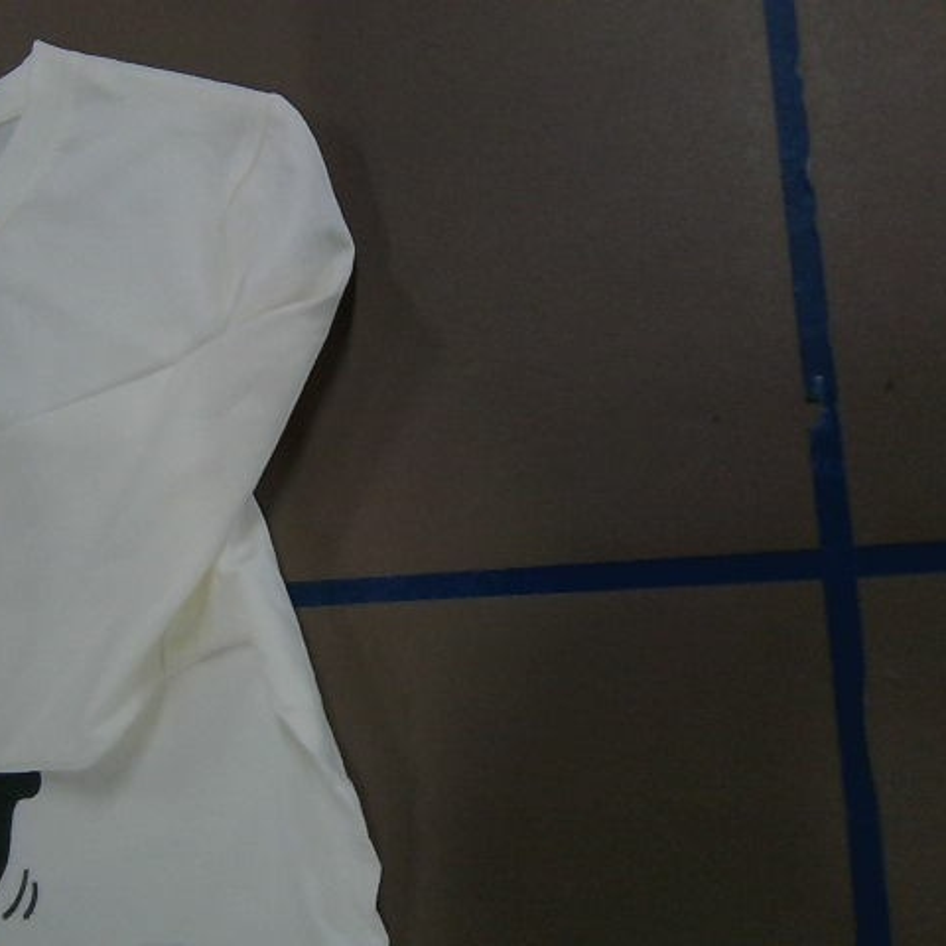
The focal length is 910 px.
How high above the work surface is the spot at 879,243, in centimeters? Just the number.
0.0
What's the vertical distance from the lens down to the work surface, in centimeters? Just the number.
33.0
